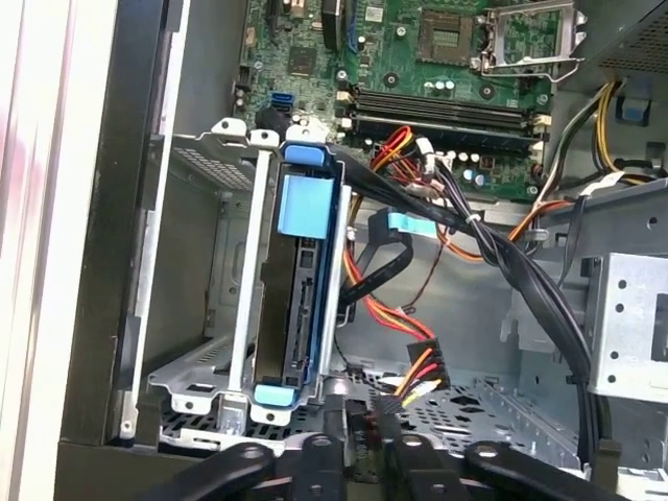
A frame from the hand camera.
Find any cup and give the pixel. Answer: No cup in this image
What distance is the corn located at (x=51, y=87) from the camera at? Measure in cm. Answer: No corn visible
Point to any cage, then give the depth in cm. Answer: (x=197, y=377), 20.1 cm
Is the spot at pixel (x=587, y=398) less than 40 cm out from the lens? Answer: Yes
